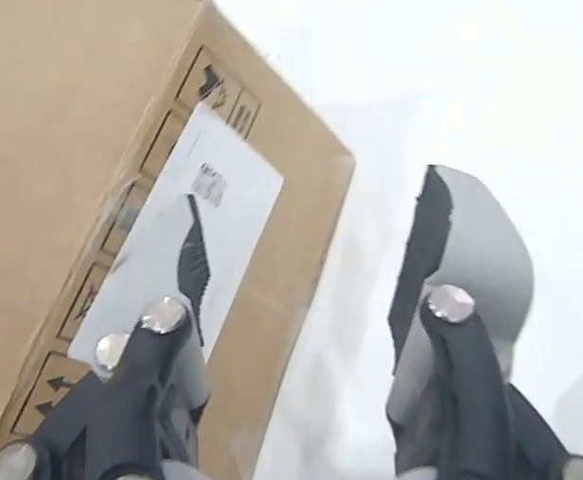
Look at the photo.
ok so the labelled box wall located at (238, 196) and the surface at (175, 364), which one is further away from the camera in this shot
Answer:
labelled box wall located at (238, 196)
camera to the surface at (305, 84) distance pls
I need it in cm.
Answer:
40.3
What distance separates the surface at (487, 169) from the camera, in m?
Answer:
0.264
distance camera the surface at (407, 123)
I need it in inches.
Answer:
12.4
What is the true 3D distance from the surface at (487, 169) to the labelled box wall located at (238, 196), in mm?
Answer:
148
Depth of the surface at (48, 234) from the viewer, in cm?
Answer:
18.6
